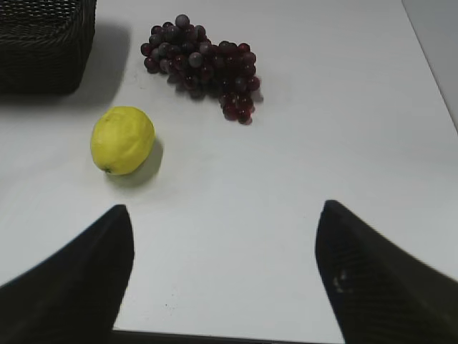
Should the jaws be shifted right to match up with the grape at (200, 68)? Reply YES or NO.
NO
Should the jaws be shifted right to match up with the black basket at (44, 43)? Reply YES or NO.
NO
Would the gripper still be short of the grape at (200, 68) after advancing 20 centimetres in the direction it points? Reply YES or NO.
YES
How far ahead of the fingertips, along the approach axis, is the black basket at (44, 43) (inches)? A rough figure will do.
Approx. 13 inches.
